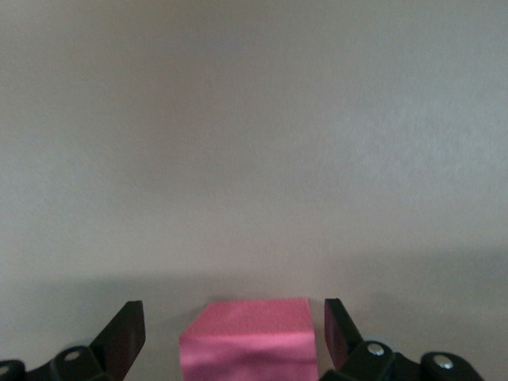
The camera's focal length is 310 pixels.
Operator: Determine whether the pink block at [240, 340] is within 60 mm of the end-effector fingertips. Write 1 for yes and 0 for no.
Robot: 1
